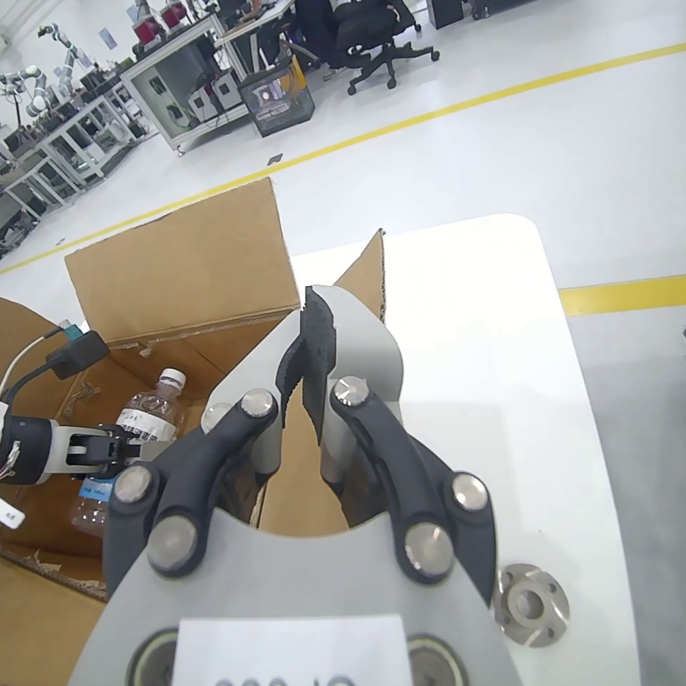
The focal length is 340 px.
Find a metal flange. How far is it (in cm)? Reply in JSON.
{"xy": [531, 604], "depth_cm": 23.3}
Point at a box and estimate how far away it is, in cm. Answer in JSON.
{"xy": [187, 264], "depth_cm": 34.8}
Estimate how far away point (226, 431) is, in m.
0.080
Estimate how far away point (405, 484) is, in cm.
6.7
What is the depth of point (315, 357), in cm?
11.3
